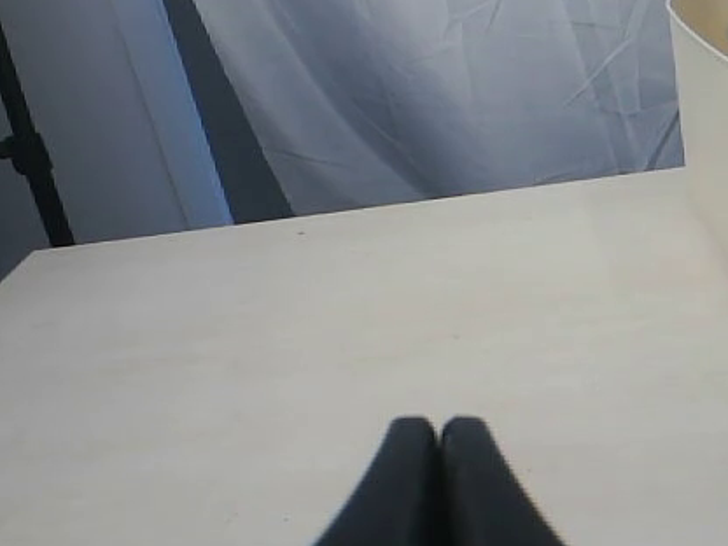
Prompt: How far is point <490, 384> from me, looking through this camera? Give it in cm.
Response: About 46.1 cm

Prompt: Distance between point <490, 384> and point <364, 139> please
Give it in cm.
Response: About 50.1 cm

Prompt: what depth is point <595, 163> at
Give it in cm.
Response: About 81.7 cm

Prompt: How far do you reckon point <595, 163> is from point <321, 287>? Give it in cm.
Response: About 35.6 cm

Prompt: Tell me how far it is between point <501, 111> and point <497, 60>. Give it in cm.
Response: About 5.1 cm

Prompt: What distance separates point <321, 287> from the camera? Give it in cm.
Response: About 59.4 cm

Prompt: In terms of distance from the camera, by what margin does point <497, 60> exceed point <434, 524>? Give it in cm.
Response: About 69.6 cm

Prompt: Compute the depth of point <501, 111> in camera coordinates. Give it in cm.
Response: About 81.7 cm

